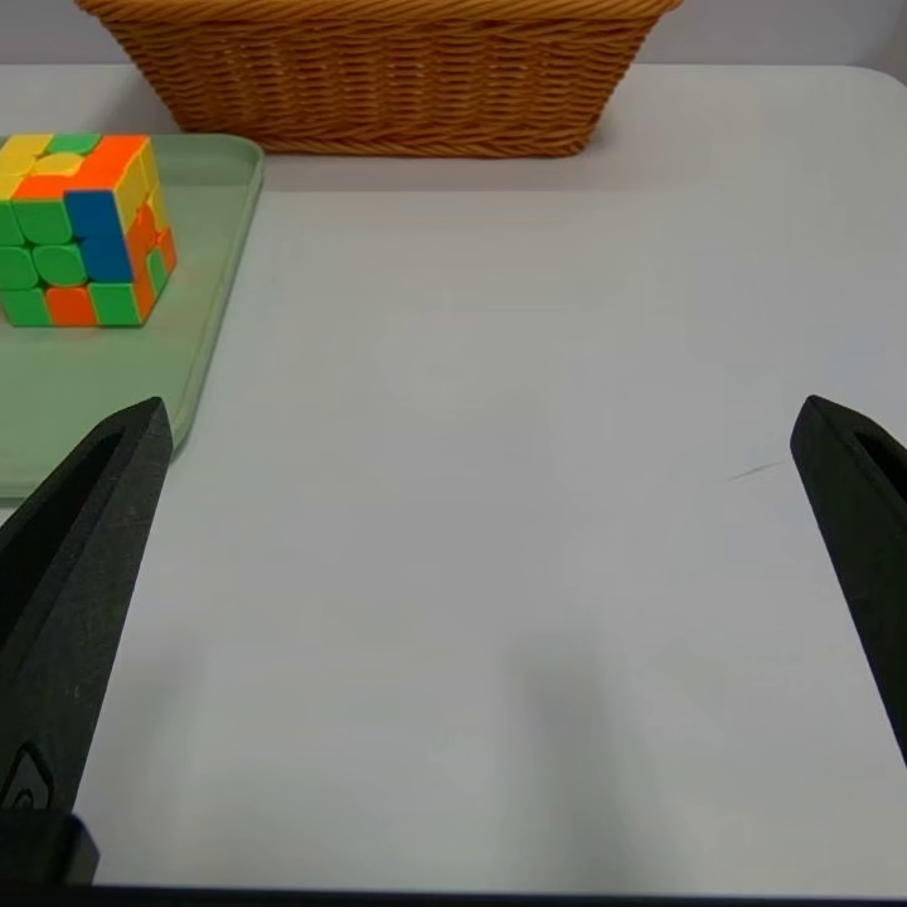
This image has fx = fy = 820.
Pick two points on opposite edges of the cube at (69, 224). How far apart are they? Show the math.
Real size ≈ 7.5 cm
Endpoints: (69, 134), (69, 325)
Size in pixels = 325 - 134 = 191 px
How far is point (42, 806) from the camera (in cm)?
7.7
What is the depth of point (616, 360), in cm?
31.3
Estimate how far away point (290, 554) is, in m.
0.243
